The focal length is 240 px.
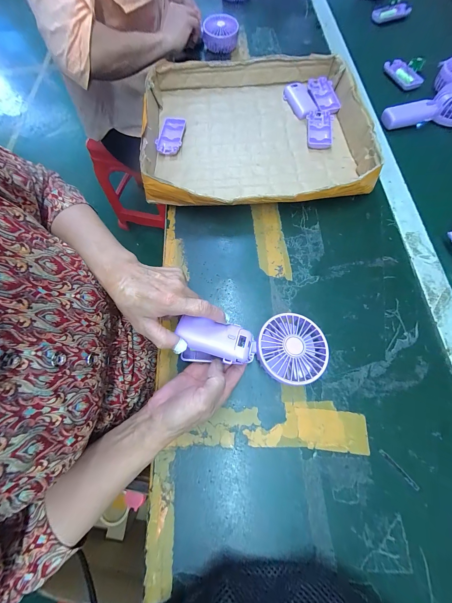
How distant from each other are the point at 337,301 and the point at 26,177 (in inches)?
17.17

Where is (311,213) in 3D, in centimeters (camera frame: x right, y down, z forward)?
(15.2, -16.0, 41.3)

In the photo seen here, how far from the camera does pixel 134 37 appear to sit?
1.455 ft

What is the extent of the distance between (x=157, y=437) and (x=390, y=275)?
394mm

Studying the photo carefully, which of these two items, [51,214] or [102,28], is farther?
[102,28]

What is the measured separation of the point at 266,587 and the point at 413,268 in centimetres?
43.2

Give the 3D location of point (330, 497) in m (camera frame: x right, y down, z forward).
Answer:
(0.120, 0.222, 0.298)

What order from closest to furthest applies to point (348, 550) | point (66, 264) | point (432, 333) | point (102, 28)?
point (66, 264)
point (348, 550)
point (432, 333)
point (102, 28)

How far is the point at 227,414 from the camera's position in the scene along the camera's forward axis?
1.056ft

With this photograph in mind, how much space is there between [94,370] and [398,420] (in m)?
0.38

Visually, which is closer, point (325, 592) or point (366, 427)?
point (325, 592)

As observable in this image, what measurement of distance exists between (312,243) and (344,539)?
0.38 metres

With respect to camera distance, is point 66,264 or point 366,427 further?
point 366,427

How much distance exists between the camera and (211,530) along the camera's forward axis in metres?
0.29

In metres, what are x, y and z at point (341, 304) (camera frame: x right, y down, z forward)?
(0.174, 0.001, 0.363)

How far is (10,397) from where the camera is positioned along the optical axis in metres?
0.20

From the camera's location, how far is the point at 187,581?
0.28 metres

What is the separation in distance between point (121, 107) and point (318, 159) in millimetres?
597

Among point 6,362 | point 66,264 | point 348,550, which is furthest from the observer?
point 348,550

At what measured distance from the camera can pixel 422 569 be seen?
0.926ft

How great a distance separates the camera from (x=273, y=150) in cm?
45.4

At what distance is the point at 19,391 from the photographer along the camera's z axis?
202 millimetres

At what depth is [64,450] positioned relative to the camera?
22.8 centimetres
